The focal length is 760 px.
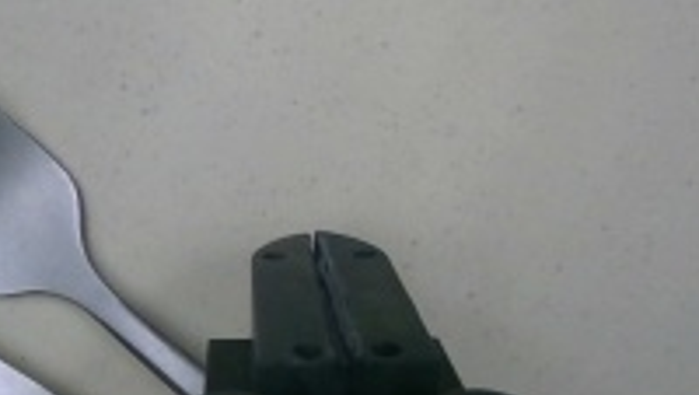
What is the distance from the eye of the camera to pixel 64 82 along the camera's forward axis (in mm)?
117

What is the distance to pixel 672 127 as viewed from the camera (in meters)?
0.126

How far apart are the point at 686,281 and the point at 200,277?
0.244 ft

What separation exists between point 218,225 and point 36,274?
0.029 metres

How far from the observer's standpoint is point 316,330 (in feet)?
0.261

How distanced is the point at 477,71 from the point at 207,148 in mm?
44

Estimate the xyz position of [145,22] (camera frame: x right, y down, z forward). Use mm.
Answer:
(-33, -28, 119)

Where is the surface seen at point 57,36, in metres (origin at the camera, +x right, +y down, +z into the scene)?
(-0.046, -0.026, 0.117)

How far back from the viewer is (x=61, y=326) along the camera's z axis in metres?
0.112

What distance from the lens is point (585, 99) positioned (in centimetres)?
12.5

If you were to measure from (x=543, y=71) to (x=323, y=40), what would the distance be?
1.37 inches

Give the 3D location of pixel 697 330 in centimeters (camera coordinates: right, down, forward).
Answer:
(5.2, 2.0, 12.2)

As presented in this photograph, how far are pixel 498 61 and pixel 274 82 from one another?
0.035m

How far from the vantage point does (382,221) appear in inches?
4.69

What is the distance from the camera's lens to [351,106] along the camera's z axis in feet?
0.397

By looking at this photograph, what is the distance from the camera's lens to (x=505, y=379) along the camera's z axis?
4.65 inches

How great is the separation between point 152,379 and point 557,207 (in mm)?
68

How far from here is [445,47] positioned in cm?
12.4
